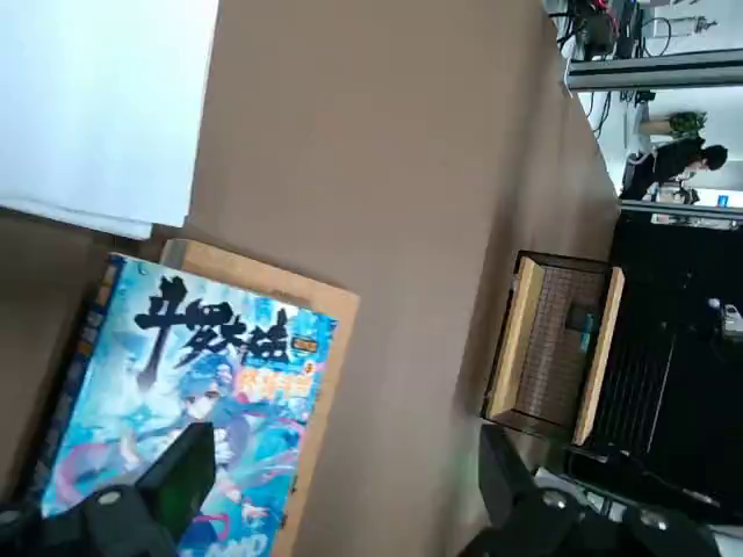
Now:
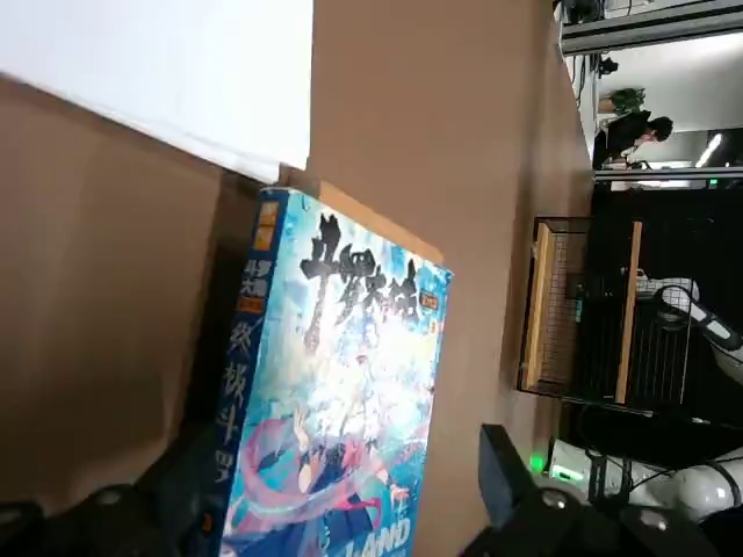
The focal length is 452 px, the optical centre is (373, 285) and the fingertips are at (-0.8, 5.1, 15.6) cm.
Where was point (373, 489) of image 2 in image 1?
[220, 505]
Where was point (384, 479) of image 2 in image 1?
[235, 498]
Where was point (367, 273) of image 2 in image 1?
[222, 322]
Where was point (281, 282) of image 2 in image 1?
[111, 333]
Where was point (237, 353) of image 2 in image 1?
[69, 386]
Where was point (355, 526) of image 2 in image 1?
[195, 536]
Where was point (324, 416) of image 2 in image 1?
[159, 441]
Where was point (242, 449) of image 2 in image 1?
[57, 466]
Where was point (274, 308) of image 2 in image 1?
[102, 353]
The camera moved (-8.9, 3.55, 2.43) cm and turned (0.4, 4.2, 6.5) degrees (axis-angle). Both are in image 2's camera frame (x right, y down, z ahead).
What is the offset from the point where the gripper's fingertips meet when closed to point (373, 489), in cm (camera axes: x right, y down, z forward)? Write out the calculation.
Same point in image 1: (220, 505)
Lens distortion: small
With the camera's turn undone = (220, 505) rotated by (-0.4, -4.2, -6.5) degrees = (209, 533)
Parallax in x = 209 - 373 = -164 px
Pixels from centre = 209 - 373 = -164 px
Depth = (focal length · move right - pixels from centre · move ahead) / parallax = (452 · (-8.9) - (-164) · 2.43) / (-164) = (-4022.8 - (-398.52)) / (-164) = -3624.28 / (-164) = 22.1 cm
Right of the camera = (x - centre x) · depth / focal length = (373 - 373) · 22.1 / 452 = 0.0 cm
Down from the camera = (y - centre y) · depth / focal length = (489 - 285) · 22.1 / 452 = 10.0 cm
Offset = (right, down, depth) - fingertips = (0.0, 10.0, 22.1) - (-0.8, 5.1, 15.6) = (0.8, 4.9, 6.5) cm
Would the fingertips close on that exact spot? no
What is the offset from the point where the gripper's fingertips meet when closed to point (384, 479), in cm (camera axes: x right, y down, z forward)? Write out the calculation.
Same point in image 1: (235, 498)
Lens distortion: small
With the camera's turn undone = (235, 498) rotated by (-0.4, -4.2, -6.5) degrees = (224, 524)
Parallax in x = 224 - 384 = -160 px
Pixels from centre = 224 - 373 = -149 px
Depth = (focal length · move right - pixels from centre · move ahead) / parallax = (452 · (-8.9) - (-149) · 2.43) / (-160) = (-4022.8 - (-362.07)) / (-160) = -3660.73 / (-160) = 22.9 cm
Right of the camera = (x - centre x) · depth / focal length = (384 - 373) · 22.9 / 452 = 0.6 cm
Down from the camera = (y - centre y) · depth / focal length = (479 - 285) · 22.9 / 452 = 9.8 cm
Offset = (right, down, depth) - fingertips = (0.6, 9.8, 22.9) - (-0.8, 5.1, 15.6) = (1.4, 4.7, 7.3) cm
Would the fingertips close on that exact spot? no
